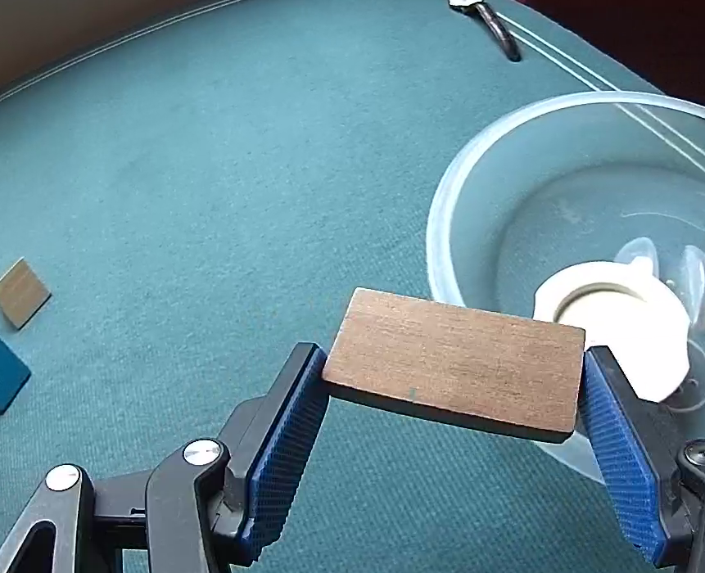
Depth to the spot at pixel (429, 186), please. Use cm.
26.3 cm

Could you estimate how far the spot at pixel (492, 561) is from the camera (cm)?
15.3 cm

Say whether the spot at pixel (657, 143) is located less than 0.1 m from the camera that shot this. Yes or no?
No

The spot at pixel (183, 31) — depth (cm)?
43.3 cm

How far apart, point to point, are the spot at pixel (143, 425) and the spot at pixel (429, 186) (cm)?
18.7 cm

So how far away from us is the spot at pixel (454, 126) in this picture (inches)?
11.5 in

